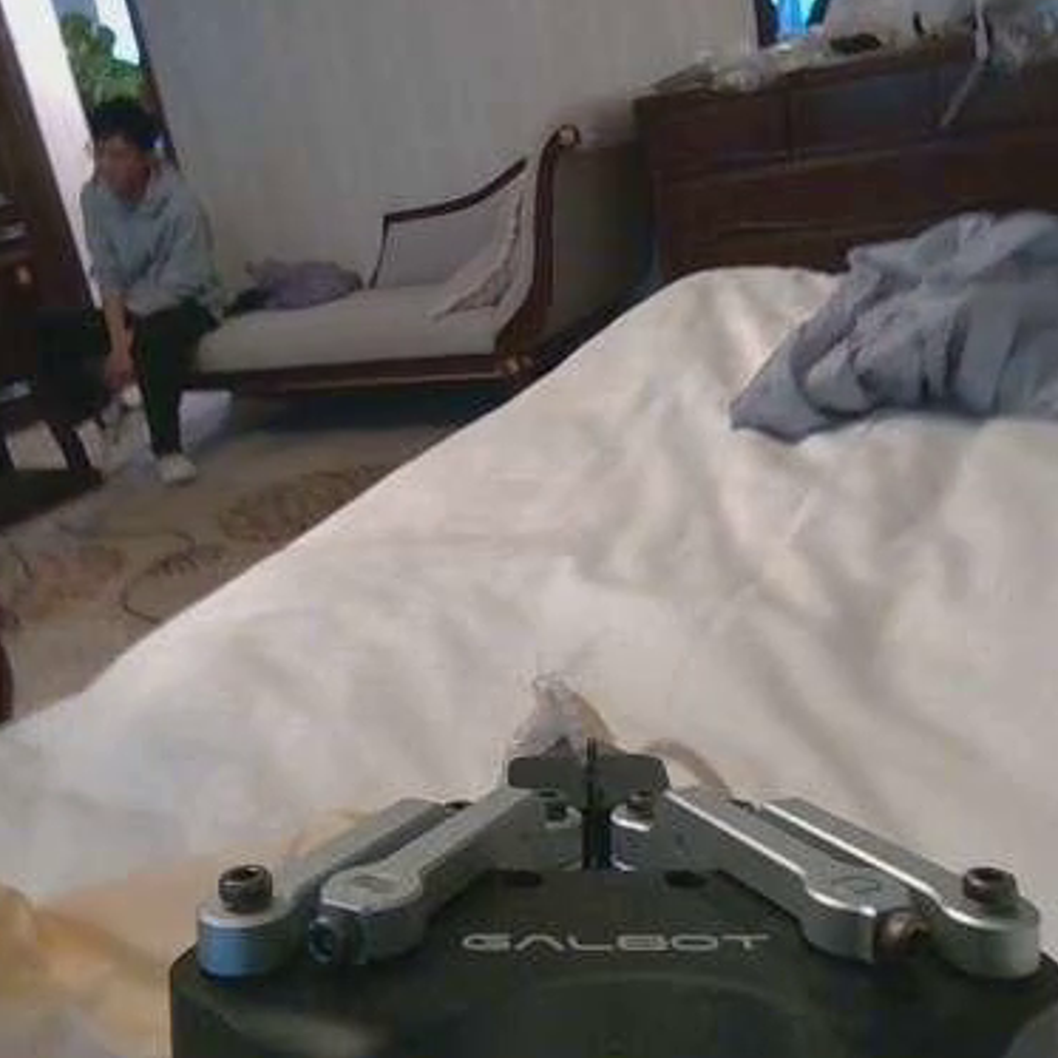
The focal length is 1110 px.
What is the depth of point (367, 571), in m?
0.775
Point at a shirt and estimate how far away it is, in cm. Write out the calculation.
Location: (148, 248)
Endpoints: (92, 261), (211, 236)
Apparent size = sqrt((211 - 92)**2 + (261 - 236)**2) = 122 px
True size ~ 39.7 cm
Depth = focal length * true size / apparent size = 1110 * 39.7 / 122 = 361.2 cm
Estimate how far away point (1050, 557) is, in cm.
61.9
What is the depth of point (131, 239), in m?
3.634
